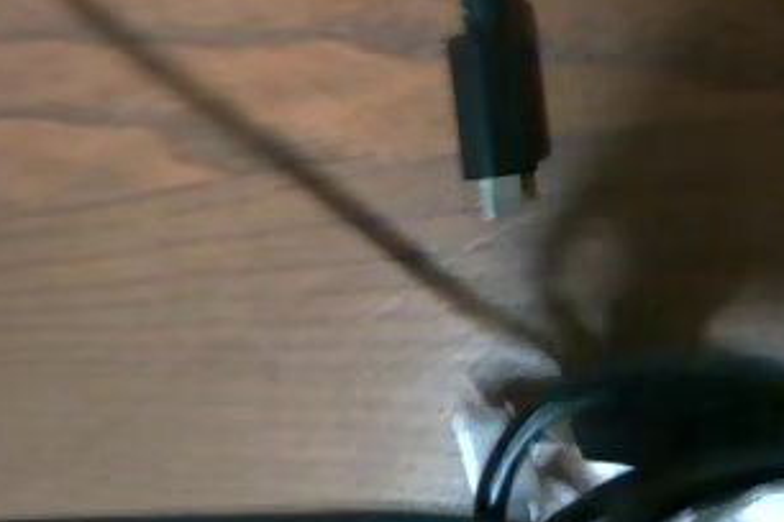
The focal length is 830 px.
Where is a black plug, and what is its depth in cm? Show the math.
Location: (493, 52)
Endpoints: (448, 57), (537, 46)
Span in the image = √((537 − 448)² + (57 − 46)²) = 90 px
Actual span ≈ 1.3 cm
Depth = focal length × actual span ÷ span in the image = 830 × 1.3 ÷ 90 = 12.0 cm
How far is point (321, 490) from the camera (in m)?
0.160
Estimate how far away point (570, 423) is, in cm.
13.6
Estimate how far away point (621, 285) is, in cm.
12.7
